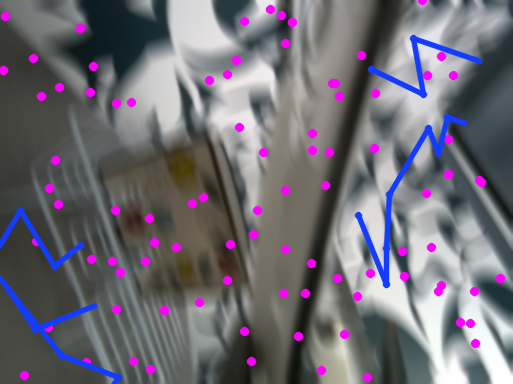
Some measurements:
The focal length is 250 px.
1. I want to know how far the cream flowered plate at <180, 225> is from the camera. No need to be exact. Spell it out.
thirty-seven centimetres
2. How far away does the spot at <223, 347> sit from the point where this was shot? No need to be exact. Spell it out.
seventy centimetres
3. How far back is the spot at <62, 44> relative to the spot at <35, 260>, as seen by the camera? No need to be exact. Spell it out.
twelve centimetres
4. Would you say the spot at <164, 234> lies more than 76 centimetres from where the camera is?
no
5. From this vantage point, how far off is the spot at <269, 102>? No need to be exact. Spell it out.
sixty-two centimetres
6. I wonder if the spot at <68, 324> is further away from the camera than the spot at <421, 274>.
no
